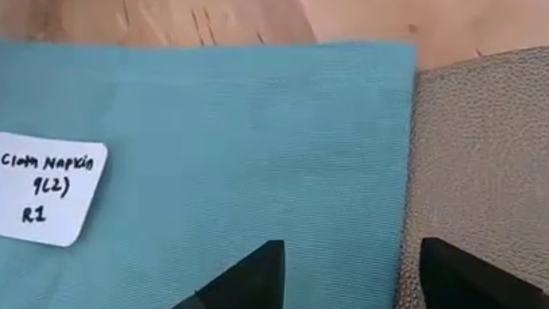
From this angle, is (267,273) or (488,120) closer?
(267,273)

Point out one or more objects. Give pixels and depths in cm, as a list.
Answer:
- white paper label (27,190): 15.6 cm

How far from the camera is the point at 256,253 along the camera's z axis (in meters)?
0.094

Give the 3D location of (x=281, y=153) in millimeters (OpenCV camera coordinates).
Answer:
(2, 0, 137)

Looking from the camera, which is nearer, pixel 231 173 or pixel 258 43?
pixel 231 173

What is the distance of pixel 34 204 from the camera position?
0.153 meters

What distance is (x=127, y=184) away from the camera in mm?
148

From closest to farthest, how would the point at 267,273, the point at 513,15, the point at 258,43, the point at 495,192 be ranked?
1. the point at 267,273
2. the point at 495,192
3. the point at 513,15
4. the point at 258,43

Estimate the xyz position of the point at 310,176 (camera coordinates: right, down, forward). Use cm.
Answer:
(1.1, 0.7, 13.1)

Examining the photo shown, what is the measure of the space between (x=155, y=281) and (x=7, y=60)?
121 millimetres

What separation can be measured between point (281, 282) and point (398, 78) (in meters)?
0.078

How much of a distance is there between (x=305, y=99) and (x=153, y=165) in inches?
2.16

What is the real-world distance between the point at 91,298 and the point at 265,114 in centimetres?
7.8

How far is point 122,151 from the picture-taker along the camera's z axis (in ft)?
0.508

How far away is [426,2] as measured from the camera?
0.147 metres

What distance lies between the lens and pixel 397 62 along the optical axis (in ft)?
0.458

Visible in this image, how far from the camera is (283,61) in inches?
5.99

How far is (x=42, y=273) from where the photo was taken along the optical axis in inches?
5.67
